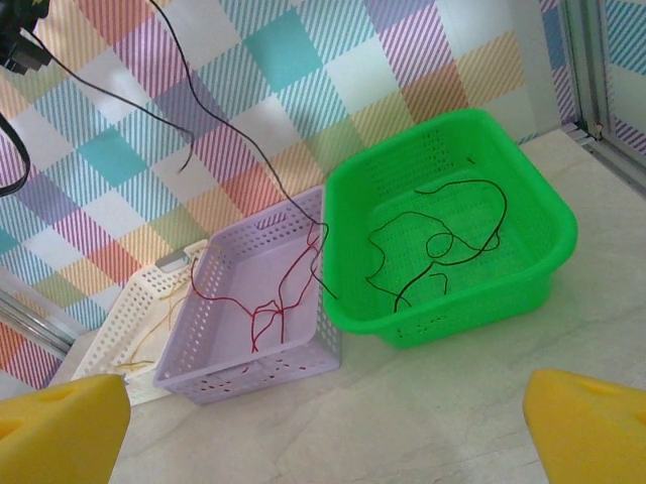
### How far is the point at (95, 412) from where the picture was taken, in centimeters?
8.3 centimeters

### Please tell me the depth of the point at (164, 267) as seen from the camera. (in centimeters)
81.7 centimeters

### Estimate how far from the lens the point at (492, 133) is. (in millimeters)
527 millimeters

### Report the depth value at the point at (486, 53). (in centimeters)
58.6 centimeters

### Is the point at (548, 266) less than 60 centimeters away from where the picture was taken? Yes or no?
Yes

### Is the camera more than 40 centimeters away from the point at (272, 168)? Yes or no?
Yes

